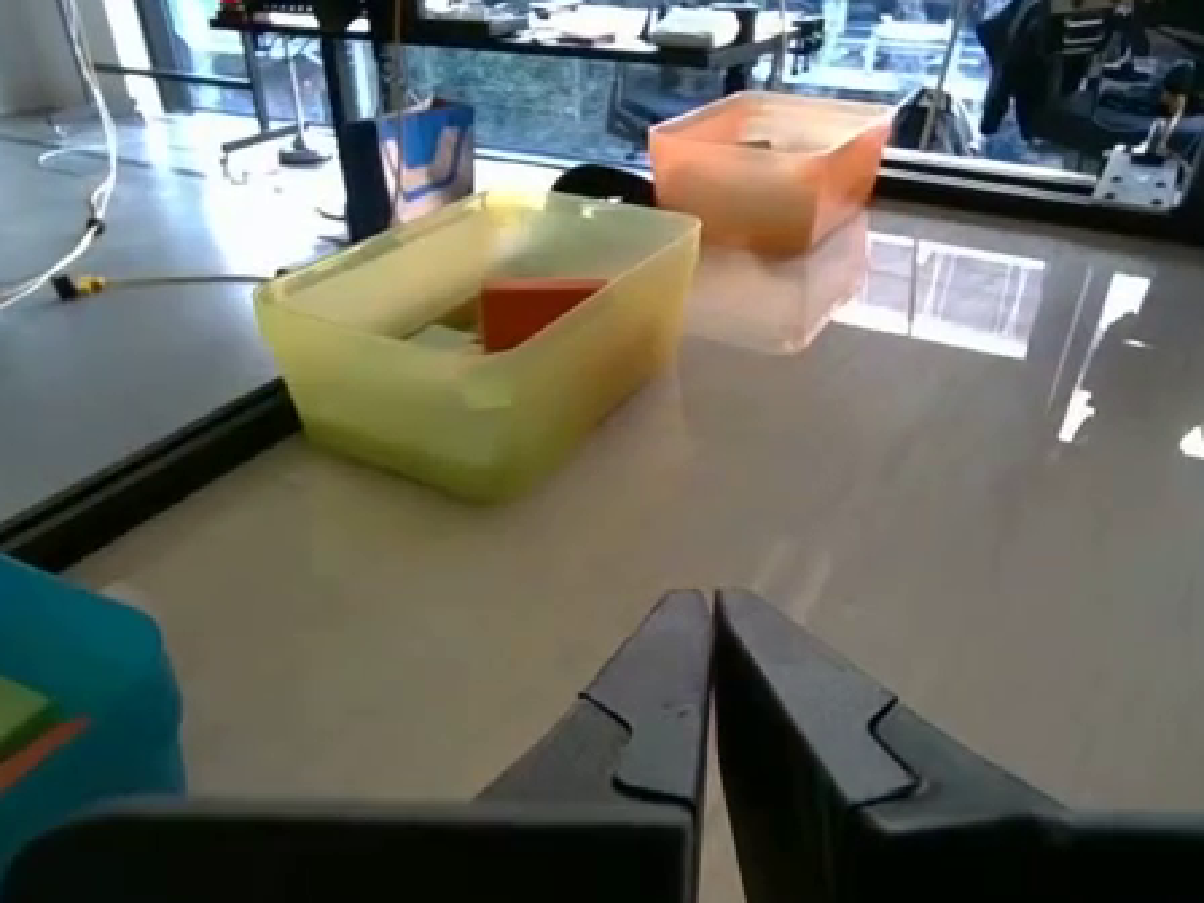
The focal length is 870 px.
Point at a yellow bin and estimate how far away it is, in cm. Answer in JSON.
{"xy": [468, 420], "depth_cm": 31.7}
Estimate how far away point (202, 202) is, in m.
3.439
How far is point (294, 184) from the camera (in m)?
3.580
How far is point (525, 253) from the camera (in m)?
0.482
